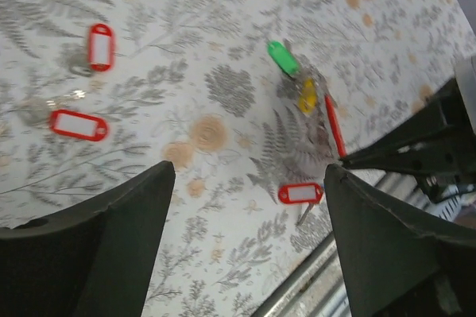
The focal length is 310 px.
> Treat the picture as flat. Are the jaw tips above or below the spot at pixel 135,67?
Below
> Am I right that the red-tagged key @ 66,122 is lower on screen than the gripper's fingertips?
No
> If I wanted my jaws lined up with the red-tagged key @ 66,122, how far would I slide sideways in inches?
6.3 left
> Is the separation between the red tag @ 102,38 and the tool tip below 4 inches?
No
